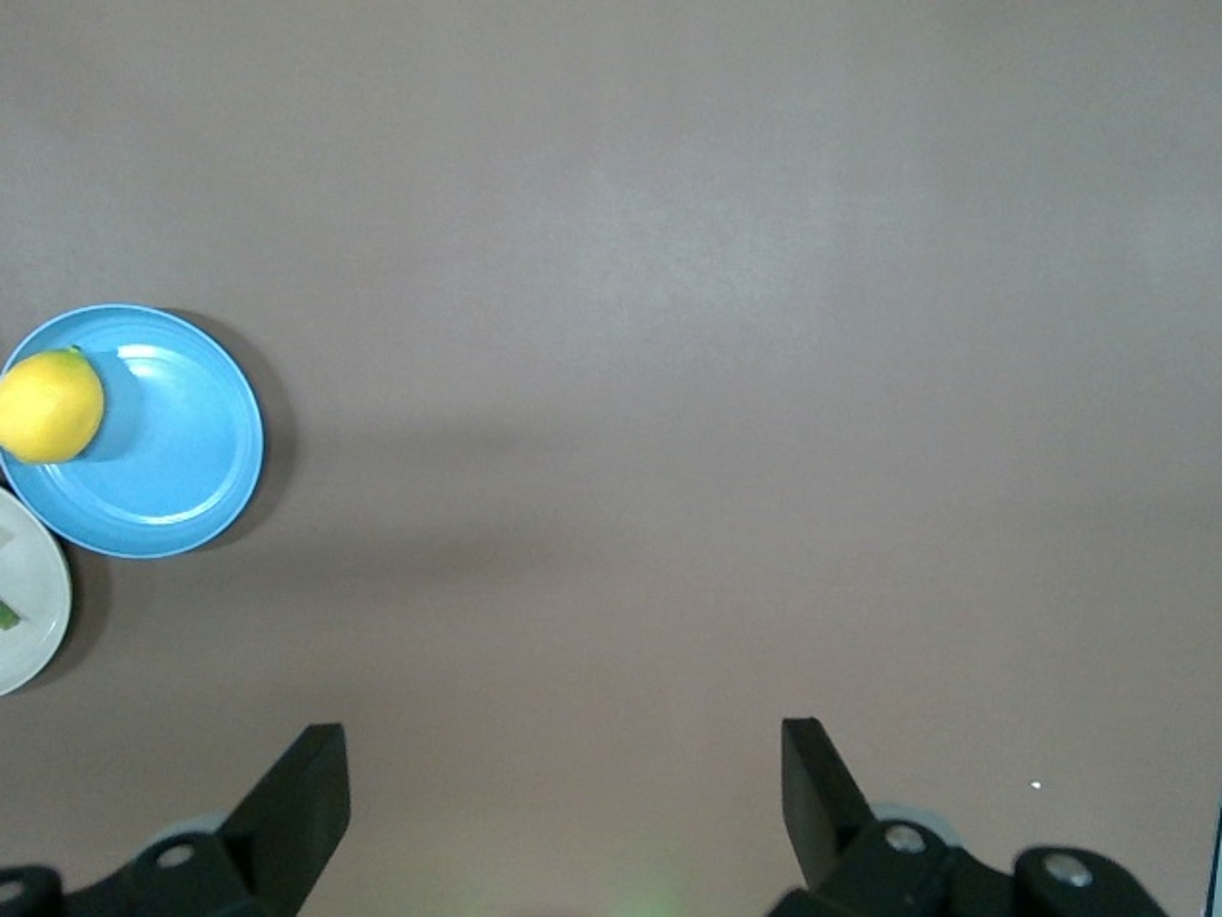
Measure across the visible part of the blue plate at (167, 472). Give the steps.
Physical size ≈ 19.6 cm
Opposite edges: (127, 557), (138, 307)
Size in the image = sqrt((138 - 127)^2 + (557 - 307)^2) = 250 px
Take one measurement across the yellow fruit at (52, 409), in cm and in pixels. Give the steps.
Physical size ≈ 7.9 cm
Opposite edges: (52, 350), (52, 461)
Size in the image = 461 - 350 = 111 px
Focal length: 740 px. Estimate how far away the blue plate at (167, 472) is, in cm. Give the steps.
Depth = focal length * physical size / size in the image = 740 * 19.6 / 250 = 58.0 cm
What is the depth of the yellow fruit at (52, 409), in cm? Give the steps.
Depth = focal length * physical size / size in the image = 740 * 7.9 / 111 = 52.7 cm
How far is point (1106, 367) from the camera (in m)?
0.631
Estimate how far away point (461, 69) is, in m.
0.561
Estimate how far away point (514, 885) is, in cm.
67.4
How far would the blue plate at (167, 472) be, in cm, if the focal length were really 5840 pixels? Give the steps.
Depth = focal length * physical size / size in the image = 5840 * 19.6 / 250 = 457.9 cm
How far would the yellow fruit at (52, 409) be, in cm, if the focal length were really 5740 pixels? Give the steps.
Depth = focal length * physical size / size in the image = 5740 * 7.9 / 111 = 408.5 cm
